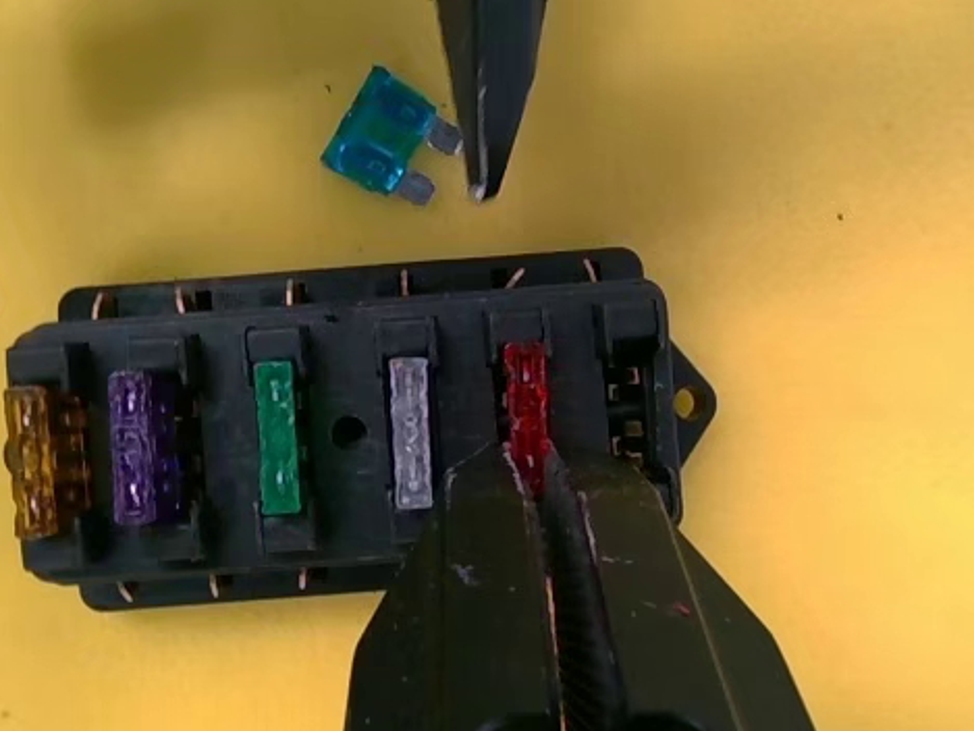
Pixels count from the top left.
Input: As the camera sees it, on which side, left or right, is the grey fuse at pixel (408, 374) free to be touched without a sideways swipe also catching the purple fuse at pixel (146, 399)?
Output: right
Input: Which direction, as seen by the camera, would carry the purple fuse at pixel (146, 399) toward the red fuse at pixel (524, 358) rather than away from it: left or right?
Output: right
Input: Someone faces the lens and wants the red fuse at pixel (524, 358). Starting from the green fuse at pixel (275, 378), which way should they reach, their left or right?
Output: left
